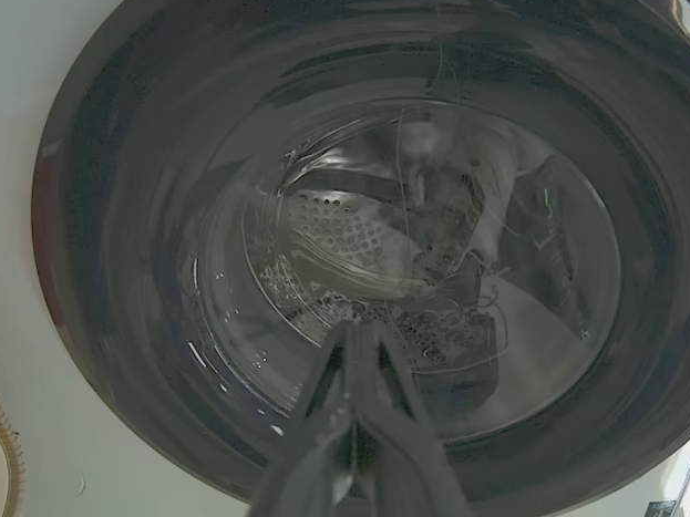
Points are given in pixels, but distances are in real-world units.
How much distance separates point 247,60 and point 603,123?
0.648 feet

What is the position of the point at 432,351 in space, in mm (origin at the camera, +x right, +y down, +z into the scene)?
(72, 77, 439)

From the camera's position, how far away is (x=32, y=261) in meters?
0.39

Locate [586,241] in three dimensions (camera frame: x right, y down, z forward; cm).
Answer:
(15.6, -1.0, 35.1)

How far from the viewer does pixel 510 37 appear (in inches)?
11.19

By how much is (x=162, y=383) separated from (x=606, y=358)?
33.6cm

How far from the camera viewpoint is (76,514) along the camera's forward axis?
1.765ft

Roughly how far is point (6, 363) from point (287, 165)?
0.973 feet

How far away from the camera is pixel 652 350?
0.37 metres

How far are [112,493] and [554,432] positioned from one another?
1.382 feet

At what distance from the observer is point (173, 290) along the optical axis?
0.39 metres

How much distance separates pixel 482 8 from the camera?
279 millimetres

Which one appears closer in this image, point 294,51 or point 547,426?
point 294,51

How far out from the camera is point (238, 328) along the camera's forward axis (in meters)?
0.43

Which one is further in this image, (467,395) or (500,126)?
(467,395)

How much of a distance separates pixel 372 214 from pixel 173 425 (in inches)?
9.39

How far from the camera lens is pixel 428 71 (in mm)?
305

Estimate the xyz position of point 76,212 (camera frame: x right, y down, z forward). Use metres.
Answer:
(-0.170, -0.029, 0.350)

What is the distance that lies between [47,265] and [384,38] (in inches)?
10.30

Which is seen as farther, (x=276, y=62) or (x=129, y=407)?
(x=129, y=407)

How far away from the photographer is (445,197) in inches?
14.67
